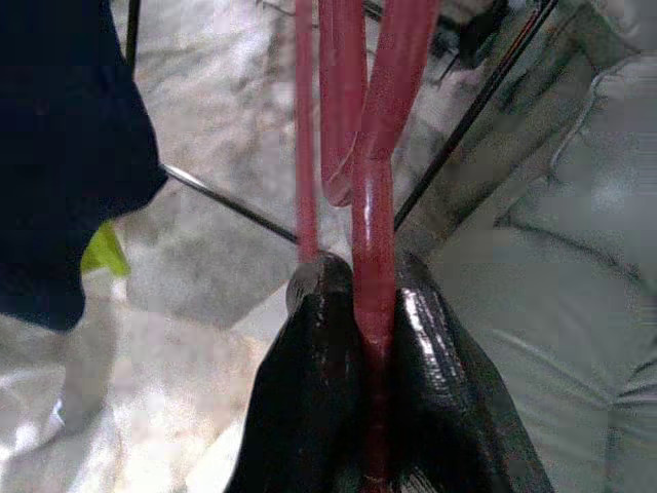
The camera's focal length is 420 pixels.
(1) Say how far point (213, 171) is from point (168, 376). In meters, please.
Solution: About 0.413 meters
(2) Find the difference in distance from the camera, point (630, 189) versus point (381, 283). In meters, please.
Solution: About 0.344 meters
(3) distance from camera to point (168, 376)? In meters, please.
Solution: About 0.712 meters
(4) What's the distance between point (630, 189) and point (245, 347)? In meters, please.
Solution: About 0.607 meters
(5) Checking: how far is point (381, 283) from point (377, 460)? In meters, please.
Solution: About 0.029 meters
